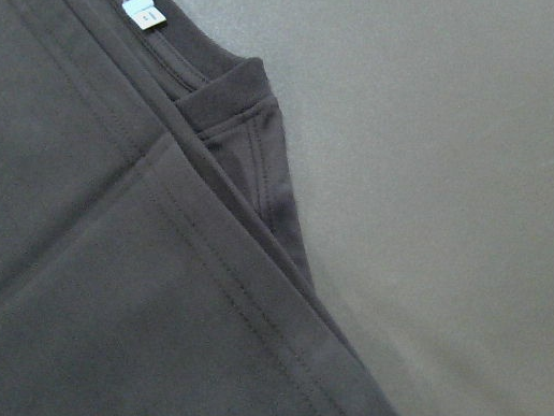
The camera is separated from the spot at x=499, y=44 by twenty-one centimetres.
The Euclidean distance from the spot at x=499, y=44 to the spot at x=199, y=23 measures thirteen centimetres.
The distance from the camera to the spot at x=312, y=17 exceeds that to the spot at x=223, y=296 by four centimetres.
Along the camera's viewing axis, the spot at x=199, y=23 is twenty-two centimetres out.
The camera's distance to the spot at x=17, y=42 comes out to twenty-two centimetres.
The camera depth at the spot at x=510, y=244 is eighteen centimetres.
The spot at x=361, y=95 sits twenty centimetres from the camera.
